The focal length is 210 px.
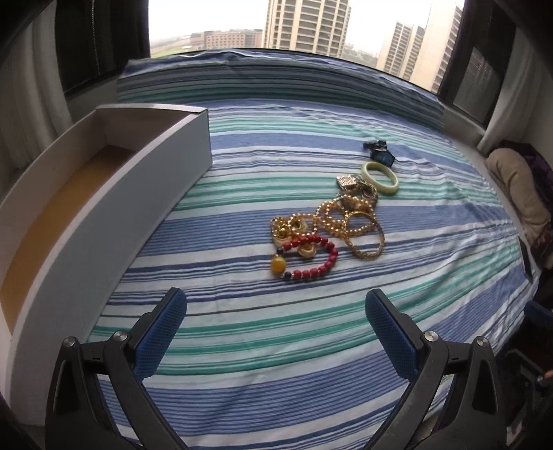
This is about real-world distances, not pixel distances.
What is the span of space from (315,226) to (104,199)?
0.789ft

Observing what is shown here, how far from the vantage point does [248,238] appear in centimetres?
25.3

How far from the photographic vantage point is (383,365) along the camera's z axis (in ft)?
0.572

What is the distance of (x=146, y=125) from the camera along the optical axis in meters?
0.278

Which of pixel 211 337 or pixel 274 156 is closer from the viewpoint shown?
pixel 211 337

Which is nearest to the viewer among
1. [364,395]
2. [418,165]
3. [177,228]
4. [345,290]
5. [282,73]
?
[364,395]

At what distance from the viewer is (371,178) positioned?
0.333m

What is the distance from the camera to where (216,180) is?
307 millimetres

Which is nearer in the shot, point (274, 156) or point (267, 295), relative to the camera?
point (267, 295)

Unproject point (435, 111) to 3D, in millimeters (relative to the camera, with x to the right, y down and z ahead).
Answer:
(660, -481, 587)

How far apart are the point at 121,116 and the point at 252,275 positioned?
367mm

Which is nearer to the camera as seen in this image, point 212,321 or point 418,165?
point 212,321

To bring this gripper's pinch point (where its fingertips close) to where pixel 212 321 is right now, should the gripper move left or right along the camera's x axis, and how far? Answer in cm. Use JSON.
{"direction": "left", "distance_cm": 6.1}

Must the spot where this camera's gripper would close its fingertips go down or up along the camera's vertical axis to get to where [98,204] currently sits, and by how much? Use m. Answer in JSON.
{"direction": "up", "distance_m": 0.056}

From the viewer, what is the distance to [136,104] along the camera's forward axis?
0.264 meters

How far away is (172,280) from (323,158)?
1.029ft

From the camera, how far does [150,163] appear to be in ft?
0.634

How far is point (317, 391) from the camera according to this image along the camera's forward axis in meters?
0.158

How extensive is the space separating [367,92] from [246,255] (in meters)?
0.653

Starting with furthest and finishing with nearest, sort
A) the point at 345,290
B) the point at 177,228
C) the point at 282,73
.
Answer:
the point at 282,73 → the point at 177,228 → the point at 345,290

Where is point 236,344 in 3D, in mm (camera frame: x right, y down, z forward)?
(-36, 111, 181)

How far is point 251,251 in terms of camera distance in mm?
243

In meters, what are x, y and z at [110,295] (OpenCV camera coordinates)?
(-0.188, 0.076, 0.184)

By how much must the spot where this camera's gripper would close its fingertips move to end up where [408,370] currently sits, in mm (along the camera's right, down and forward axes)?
(53, 20, -73)

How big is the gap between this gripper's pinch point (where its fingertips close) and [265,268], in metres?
0.103

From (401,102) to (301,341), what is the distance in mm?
798

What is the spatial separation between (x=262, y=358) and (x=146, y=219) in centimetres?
19.8
